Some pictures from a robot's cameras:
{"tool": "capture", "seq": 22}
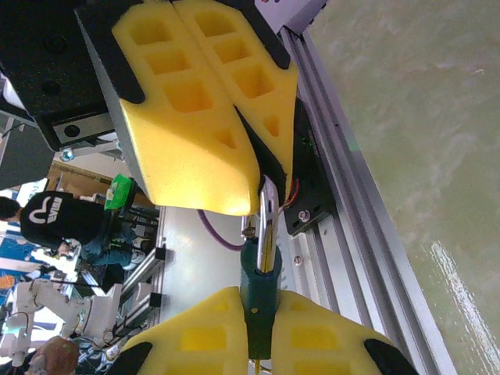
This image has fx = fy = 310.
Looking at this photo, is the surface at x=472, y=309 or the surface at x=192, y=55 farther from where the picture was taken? The surface at x=472, y=309
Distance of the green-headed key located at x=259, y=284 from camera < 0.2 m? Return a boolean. True
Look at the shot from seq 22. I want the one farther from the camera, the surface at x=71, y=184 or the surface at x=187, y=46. The surface at x=71, y=184
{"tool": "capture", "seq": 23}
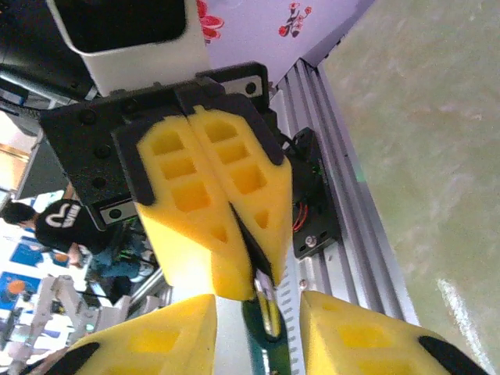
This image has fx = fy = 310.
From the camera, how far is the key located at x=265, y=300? 0.080 m
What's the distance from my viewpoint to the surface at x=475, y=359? 0.199 m
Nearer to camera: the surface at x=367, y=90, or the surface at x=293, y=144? The surface at x=367, y=90
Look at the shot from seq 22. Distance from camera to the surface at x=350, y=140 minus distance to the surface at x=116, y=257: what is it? -2.468 m
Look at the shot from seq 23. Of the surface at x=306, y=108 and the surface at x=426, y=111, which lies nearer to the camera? The surface at x=426, y=111
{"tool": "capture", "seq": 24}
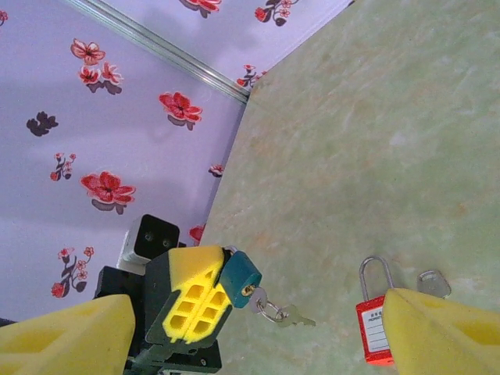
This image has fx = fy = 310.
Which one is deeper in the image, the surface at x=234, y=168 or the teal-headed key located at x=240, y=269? The surface at x=234, y=168
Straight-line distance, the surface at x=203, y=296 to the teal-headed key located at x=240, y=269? 0.039 m
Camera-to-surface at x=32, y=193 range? 0.627 m
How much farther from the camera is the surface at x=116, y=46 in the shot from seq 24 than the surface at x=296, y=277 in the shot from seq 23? 0.355 m
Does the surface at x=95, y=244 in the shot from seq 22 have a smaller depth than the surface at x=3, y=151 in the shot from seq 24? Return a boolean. False
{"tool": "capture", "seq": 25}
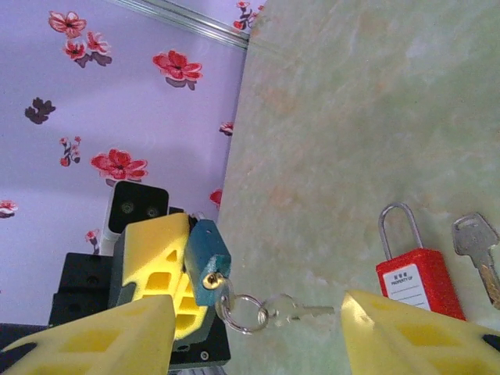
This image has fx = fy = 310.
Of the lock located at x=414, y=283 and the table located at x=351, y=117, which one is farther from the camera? The table
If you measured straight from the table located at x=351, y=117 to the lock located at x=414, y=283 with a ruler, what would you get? 0.176 m
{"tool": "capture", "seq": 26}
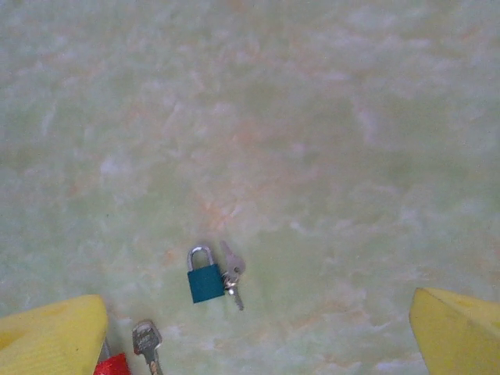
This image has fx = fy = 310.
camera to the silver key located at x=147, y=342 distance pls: 0.238 m
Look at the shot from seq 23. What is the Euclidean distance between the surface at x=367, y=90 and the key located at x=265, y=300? 0.385 m
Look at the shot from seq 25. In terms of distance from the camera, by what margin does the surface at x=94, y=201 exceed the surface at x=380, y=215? 0.421 m
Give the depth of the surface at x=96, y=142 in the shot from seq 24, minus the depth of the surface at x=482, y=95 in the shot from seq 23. 0.432 m
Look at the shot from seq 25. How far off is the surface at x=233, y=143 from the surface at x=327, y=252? 0.420 m
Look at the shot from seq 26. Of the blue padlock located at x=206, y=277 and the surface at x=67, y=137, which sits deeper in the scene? The surface at x=67, y=137
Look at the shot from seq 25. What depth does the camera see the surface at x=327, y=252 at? 0.298 m
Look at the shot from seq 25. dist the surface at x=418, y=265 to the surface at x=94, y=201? 0.653 m
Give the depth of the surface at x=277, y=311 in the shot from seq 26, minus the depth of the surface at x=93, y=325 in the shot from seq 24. 0.152 m
